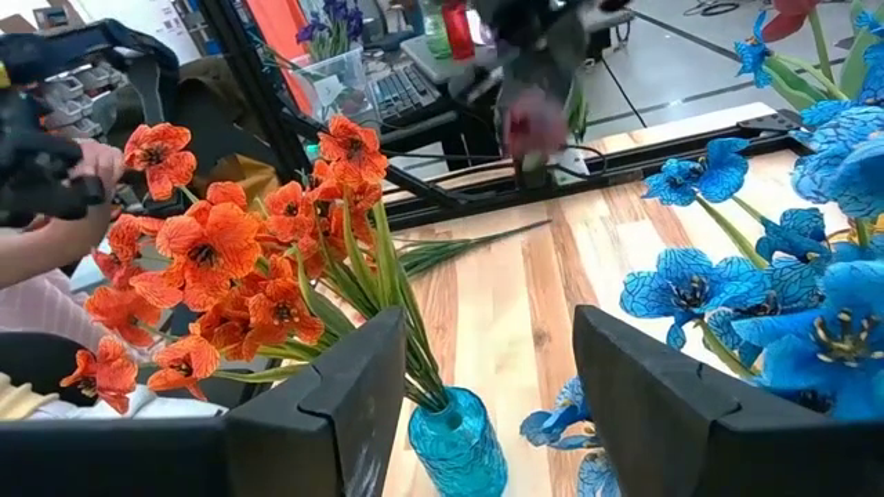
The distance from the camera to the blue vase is 31.1 cm.
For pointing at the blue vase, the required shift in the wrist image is down.
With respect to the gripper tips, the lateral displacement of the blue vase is 0.8 cm left.
